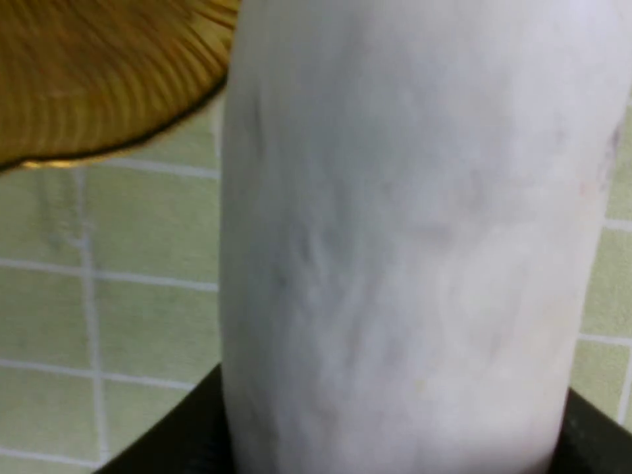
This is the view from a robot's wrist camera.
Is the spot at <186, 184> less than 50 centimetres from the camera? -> Yes
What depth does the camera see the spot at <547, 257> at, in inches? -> 3.0 inches
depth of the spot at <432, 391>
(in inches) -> 3.2 inches
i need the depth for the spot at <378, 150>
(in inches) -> 2.8 inches
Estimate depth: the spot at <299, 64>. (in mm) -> 74 millimetres
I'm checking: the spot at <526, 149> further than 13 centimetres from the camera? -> No
